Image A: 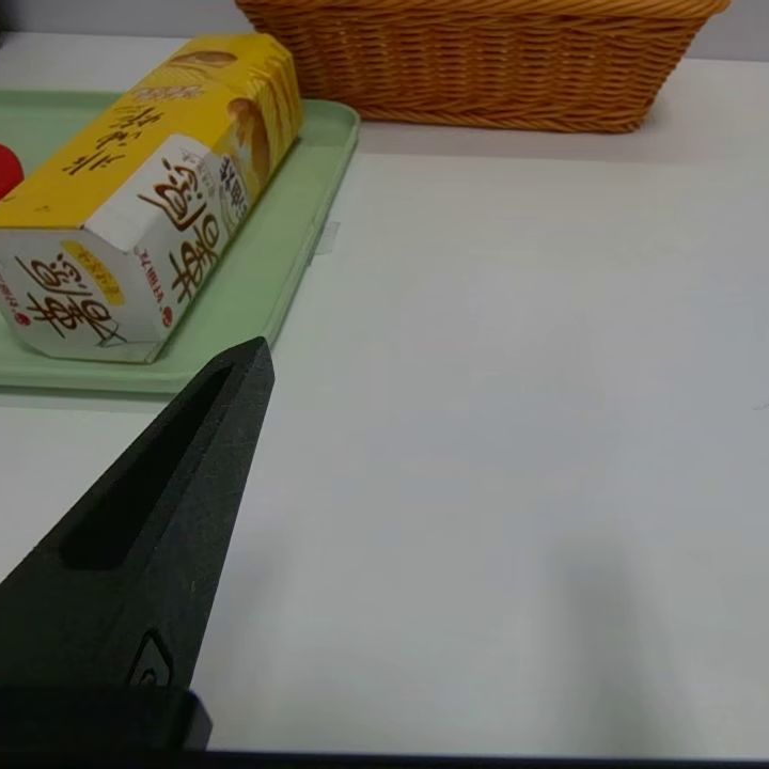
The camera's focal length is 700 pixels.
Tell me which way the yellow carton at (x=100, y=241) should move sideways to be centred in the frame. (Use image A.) right
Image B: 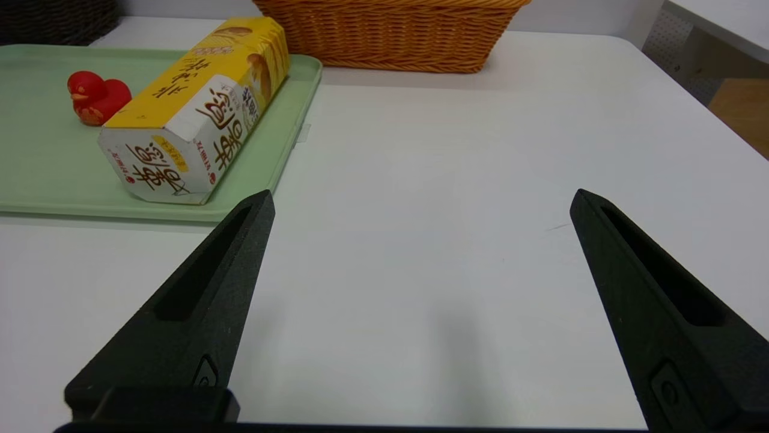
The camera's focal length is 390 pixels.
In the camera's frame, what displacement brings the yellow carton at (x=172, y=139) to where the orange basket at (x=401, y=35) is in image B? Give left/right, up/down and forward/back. right 5.6 inches, up 5.7 inches, forward 6.9 inches
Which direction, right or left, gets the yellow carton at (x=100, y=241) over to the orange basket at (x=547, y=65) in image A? right
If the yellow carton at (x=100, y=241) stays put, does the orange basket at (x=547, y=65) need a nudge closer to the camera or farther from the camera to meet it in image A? closer
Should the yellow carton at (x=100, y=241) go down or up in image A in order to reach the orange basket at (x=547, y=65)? up
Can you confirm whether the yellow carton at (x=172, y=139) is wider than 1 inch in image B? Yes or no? yes
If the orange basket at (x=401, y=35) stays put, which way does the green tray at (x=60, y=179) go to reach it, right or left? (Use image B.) right
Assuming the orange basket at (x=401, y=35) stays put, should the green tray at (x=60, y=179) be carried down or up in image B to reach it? up
